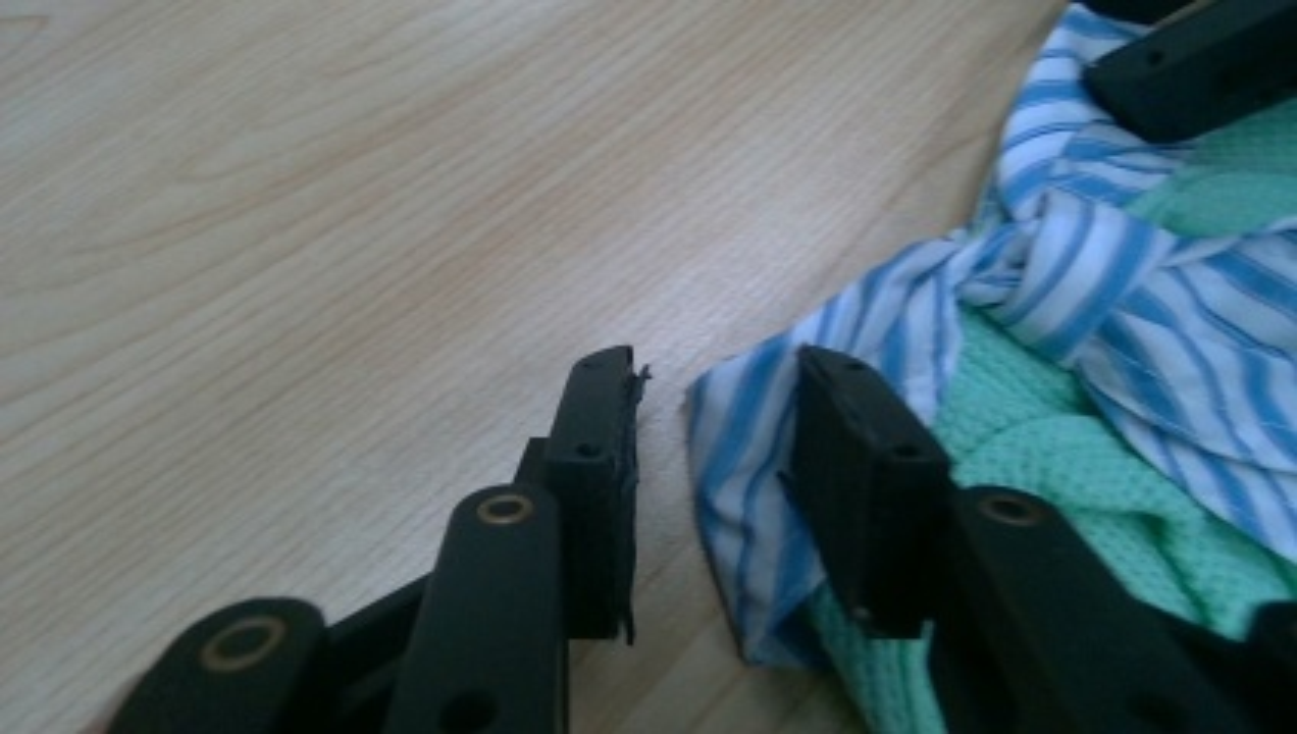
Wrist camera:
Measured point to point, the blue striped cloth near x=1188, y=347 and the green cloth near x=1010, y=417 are 27mm apart.
